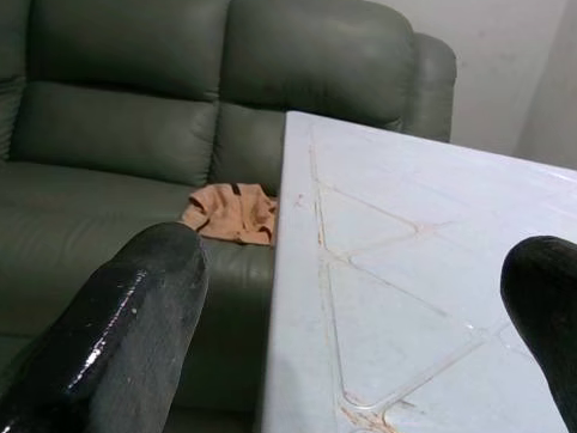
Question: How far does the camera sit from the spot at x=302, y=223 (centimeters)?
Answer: 40.2 cm.

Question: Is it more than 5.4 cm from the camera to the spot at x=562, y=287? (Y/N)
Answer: Y.

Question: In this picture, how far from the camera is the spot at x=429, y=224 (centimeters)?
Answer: 45.3 cm.

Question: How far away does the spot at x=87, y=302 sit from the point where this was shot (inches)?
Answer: 2.8 in.

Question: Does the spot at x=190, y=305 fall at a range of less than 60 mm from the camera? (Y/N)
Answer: N.

